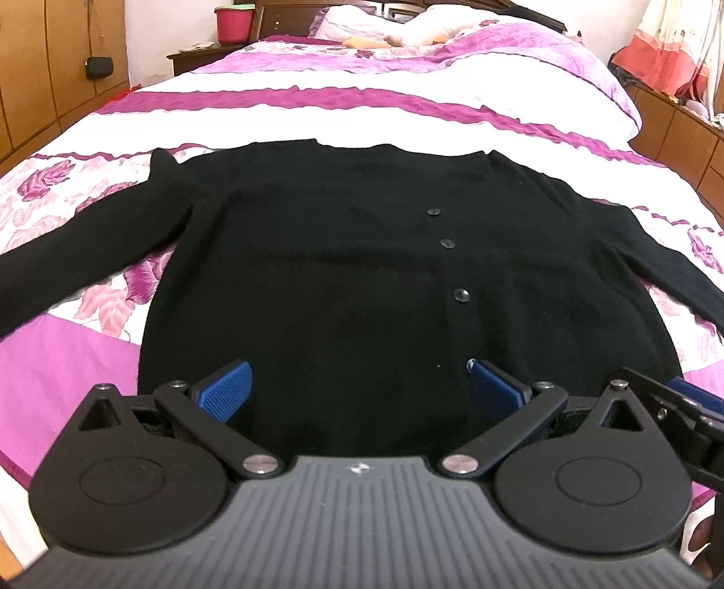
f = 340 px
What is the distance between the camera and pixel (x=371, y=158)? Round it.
38 centimetres
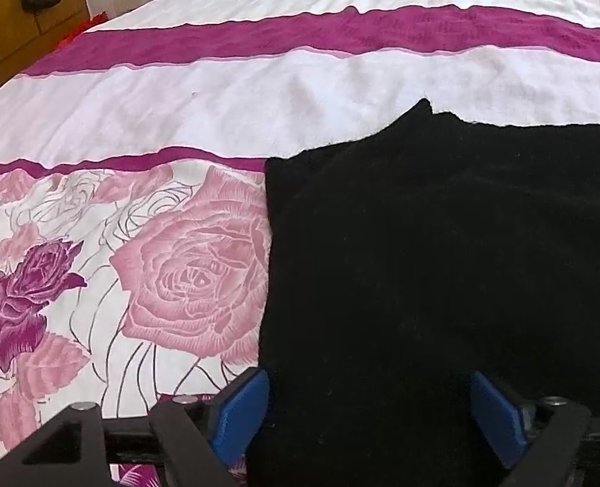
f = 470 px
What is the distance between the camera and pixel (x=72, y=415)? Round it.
9 centimetres
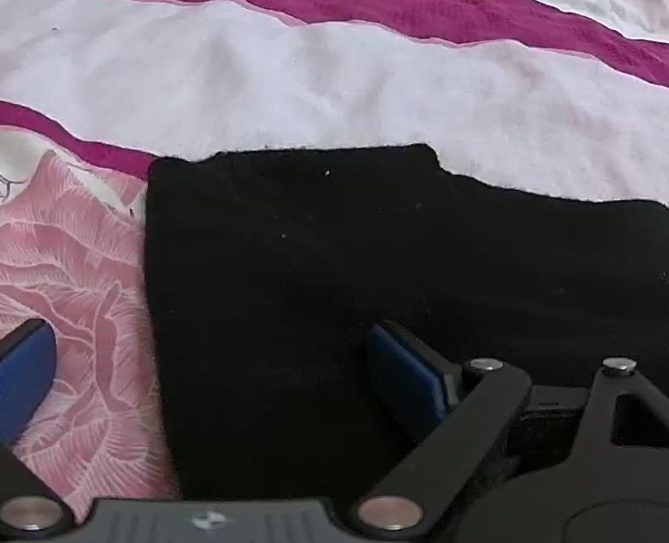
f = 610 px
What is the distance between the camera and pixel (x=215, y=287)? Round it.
15 centimetres
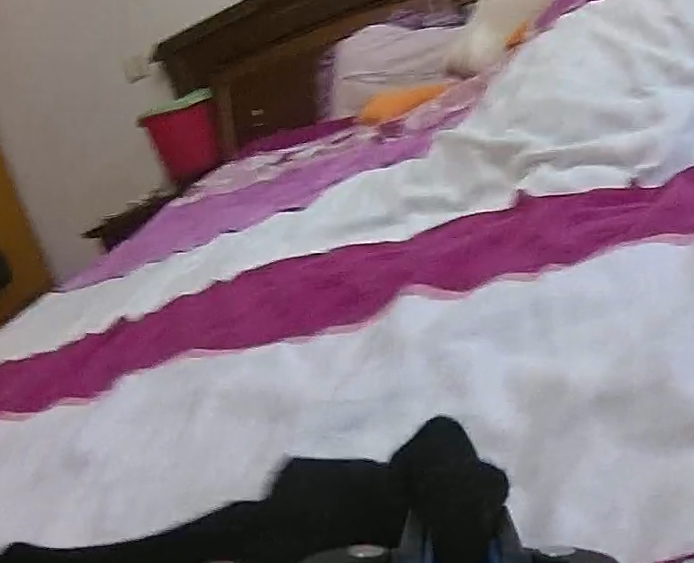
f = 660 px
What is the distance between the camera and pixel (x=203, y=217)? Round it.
125 centimetres
